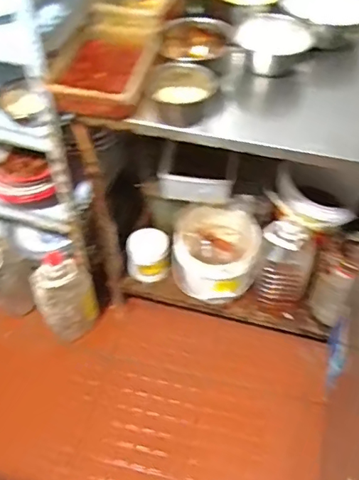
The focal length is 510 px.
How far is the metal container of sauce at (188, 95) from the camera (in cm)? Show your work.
Opposite edges: (148, 91), (218, 91)
True span ≈ 15.1 cm
Apparent span = 218 - 148 = 70 px
Depth = focal length · true span / apparent span = 510 · 15.1 / 70 = 110.0 cm
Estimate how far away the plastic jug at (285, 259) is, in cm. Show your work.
Opposite edges: (292, 221), (277, 309)
True span ≈ 26.1 cm
Apparent span = √((292 - 277)² + (309 - 221)²) = 89 px
Depth = focal length · true span / apparent span = 510 · 26.1 / 89 = 149.6 cm
